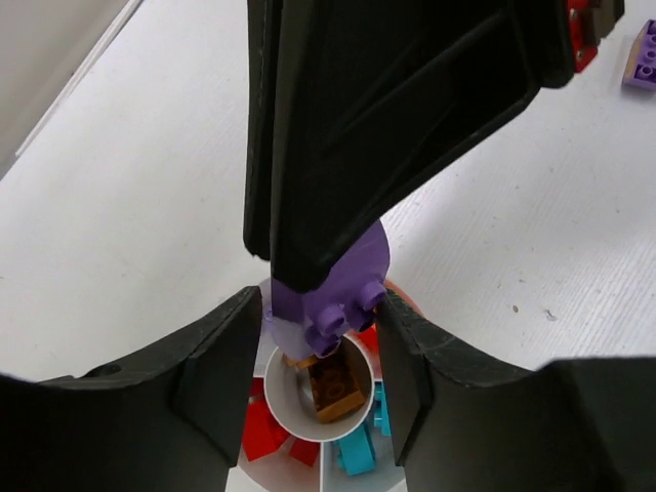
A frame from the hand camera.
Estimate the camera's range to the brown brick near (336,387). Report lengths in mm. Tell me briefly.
That's 257mm.
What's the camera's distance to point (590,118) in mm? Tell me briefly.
Looks like 360mm.
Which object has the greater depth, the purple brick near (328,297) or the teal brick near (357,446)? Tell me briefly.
Looks like the teal brick.
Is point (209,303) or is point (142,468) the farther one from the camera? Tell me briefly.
The farther one is point (209,303).
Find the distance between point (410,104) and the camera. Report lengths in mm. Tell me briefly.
Its depth is about 94mm.
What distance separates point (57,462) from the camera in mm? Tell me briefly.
Its depth is about 46mm.
